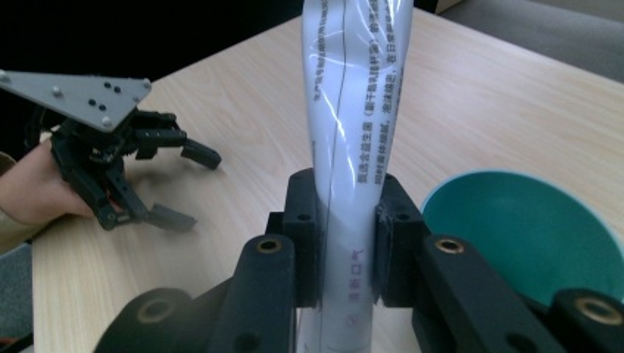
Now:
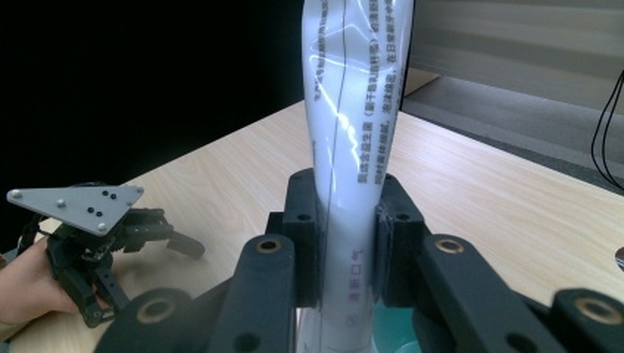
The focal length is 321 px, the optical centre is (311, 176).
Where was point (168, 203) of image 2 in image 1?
[179, 111]
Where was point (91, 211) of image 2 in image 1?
[93, 103]
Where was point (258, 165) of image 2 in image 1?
[276, 74]
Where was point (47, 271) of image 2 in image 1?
[56, 172]
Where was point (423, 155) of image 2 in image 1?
[465, 66]
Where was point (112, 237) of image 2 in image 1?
[121, 139]
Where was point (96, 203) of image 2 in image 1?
[98, 95]
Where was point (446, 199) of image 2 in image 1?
[490, 114]
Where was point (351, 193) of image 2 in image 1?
moved
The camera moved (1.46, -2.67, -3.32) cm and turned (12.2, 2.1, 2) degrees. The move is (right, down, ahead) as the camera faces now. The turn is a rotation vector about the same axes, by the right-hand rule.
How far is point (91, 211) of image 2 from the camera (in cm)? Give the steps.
In image 1: (93, 103)
Lens distortion: small
Without the rotation = (93, 103) rotated by (-12.2, -2.1, -2) degrees = (79, 179)
Disparity in y = 179 − 211 = -32 px
Pixels from centre = 179 − 176 = 3 px
Depth = (focal length × move down − pixels from centre × move ahead) ÷ disparity = (321 × (-2.67) − 3 × (-3.32)) ÷ (-32) = (-857.07 − (-9.96)) ÷ (-32) = -847.11 ÷ (-32) = 26.5 cm
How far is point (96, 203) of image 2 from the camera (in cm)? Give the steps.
In image 1: (98, 95)
Lens distortion: small
Without the rotation = (98, 95) rotated by (-12.2, -2.1, -2) degrees = (85, 171)
Disparity in y = 171 − 203 = -32 px
Pixels from centre = 171 − 176 = -5 px
Depth = (focal length × move down − pixels from centre × move ahead) ÷ disparity = (321 × (-2.67) − (-5) × (-3.32)) ÷ (-32) = (-857.07 − 16.6) ÷ (-32) = -873.67 ÷ (-32) = 27.3 cm
